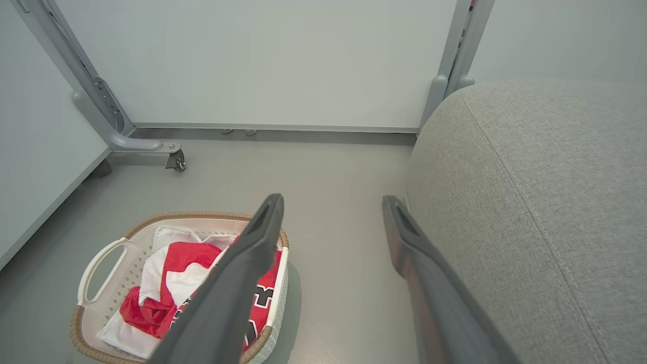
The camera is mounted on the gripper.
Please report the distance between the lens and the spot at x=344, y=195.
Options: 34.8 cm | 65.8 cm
65.8 cm
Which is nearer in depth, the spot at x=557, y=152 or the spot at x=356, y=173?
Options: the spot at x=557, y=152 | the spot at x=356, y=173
the spot at x=557, y=152
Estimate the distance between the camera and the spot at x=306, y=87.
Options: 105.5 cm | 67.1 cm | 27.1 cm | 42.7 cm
67.1 cm
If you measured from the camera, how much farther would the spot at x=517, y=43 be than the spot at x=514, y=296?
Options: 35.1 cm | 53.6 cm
35.1 cm
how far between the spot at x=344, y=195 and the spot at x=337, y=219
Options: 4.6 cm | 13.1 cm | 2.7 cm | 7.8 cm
7.8 cm
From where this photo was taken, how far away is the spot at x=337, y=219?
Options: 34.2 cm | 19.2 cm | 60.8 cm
60.8 cm
